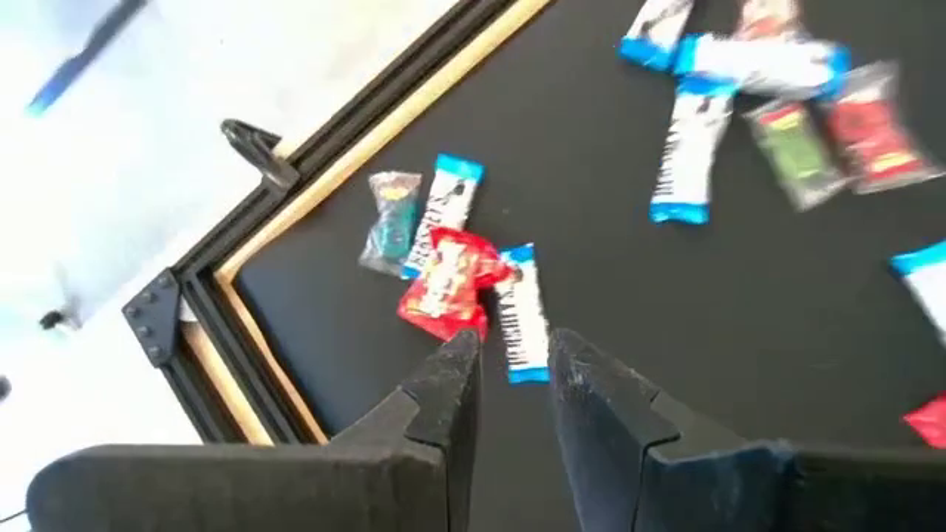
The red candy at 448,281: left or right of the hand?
Left.
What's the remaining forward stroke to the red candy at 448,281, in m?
About 0.21 meters.
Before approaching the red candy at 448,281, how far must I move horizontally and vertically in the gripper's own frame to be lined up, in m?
Left by 0.03 meters; down by 0.06 meters.
